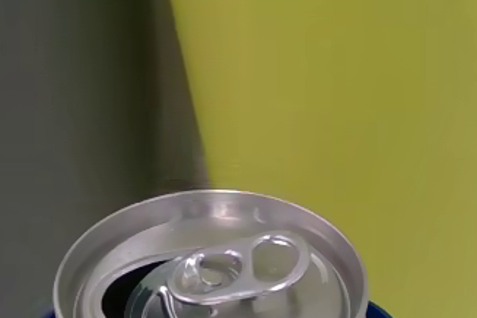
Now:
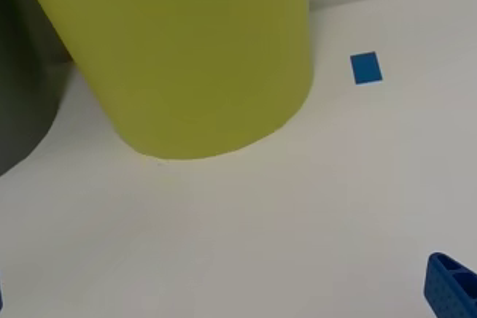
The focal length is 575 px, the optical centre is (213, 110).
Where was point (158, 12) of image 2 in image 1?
[387, 195]
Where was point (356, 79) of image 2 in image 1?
out of view
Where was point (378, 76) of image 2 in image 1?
out of view
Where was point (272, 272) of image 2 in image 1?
out of view
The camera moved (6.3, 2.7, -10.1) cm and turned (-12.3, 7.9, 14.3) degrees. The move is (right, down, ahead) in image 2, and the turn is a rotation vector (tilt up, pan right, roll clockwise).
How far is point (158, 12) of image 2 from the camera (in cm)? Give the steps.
In image 1: (387, 195)
Lens distortion: small
Without the rotation = (387, 195) rotated by (12.3, -7.9, -14.3) degrees = (304, 37)
Parallax in x = 304 - 158 = 146 px
Pixels from centre = 304 - 213 = 91 px
Depth = (focal length * move right - pixels from centre * move ahead) / parallax = (575 * 6.3 - 91 * (-10.1)) / 146 = (3622.5 - (-919.1)) / 146 = 4541.6 / 146 = 31.1 cm
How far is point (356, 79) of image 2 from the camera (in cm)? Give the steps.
In image 1: out of view, so can't triangulate
Depth by eye ~ 40.7 cm
